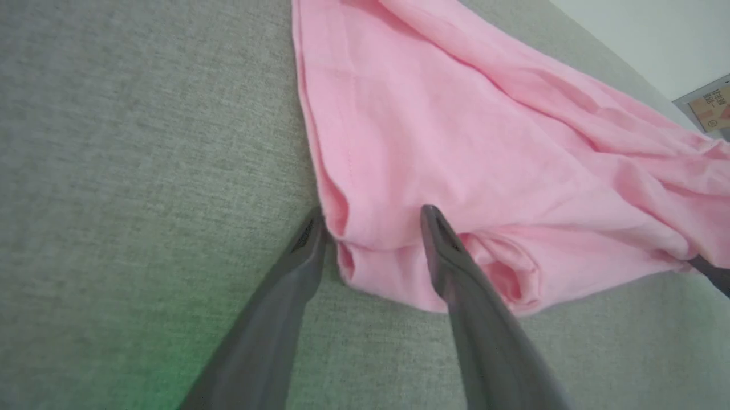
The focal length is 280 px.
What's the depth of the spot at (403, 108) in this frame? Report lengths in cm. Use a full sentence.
In camera coordinates, the spot at (403, 108) has a depth of 11.6cm.
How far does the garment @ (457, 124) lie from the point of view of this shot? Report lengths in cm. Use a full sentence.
The garment @ (457, 124) has a depth from the camera of 12.4cm.
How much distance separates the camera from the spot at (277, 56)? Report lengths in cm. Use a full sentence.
The range from the camera to the spot at (277, 56) is 10.9cm.
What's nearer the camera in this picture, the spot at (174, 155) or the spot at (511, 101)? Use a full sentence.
Of the spot at (174, 155) and the spot at (511, 101), the lower depth value goes to the spot at (174, 155).
